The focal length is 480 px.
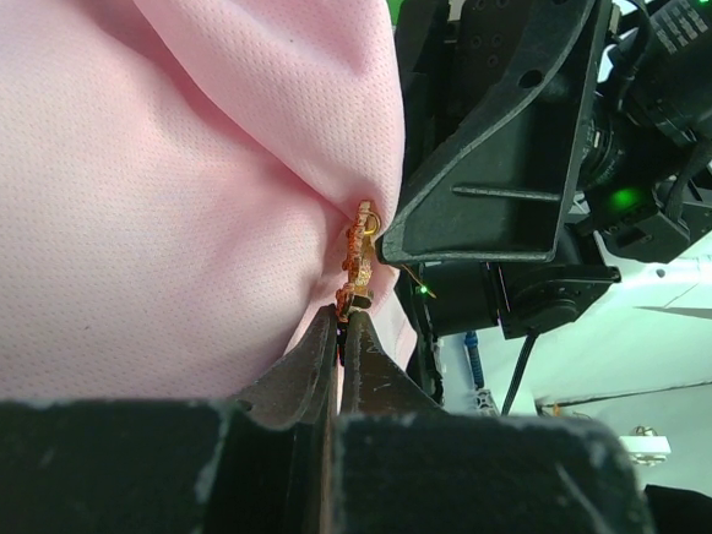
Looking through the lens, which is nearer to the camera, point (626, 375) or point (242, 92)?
point (242, 92)

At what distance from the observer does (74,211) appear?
10.6cm

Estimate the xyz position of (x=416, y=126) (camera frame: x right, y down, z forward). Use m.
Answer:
(0.025, -0.059, 0.199)

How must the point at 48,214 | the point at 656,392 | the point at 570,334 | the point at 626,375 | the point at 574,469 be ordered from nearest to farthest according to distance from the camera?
1. the point at 574,469
2. the point at 48,214
3. the point at 570,334
4. the point at 626,375
5. the point at 656,392

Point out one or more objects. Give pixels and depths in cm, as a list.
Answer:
- tiny orange-red brooch (359, 254): 14.0 cm
- clothing (162, 186): 13.3 cm

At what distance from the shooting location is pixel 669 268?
36.8 cm

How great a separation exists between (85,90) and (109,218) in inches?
1.26

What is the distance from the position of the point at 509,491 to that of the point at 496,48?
201 mm

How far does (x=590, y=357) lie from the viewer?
1878 millimetres

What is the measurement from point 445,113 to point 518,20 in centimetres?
4.6

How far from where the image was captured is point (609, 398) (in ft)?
7.756

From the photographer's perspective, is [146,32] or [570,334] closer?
[146,32]

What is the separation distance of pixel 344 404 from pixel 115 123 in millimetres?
95

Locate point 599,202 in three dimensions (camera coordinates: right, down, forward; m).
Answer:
(0.143, -0.038, 0.276)

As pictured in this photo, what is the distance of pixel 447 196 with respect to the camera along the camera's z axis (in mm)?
156

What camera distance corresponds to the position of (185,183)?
0.142 metres

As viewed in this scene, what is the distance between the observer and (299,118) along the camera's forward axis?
0.424 ft

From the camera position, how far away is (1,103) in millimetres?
97
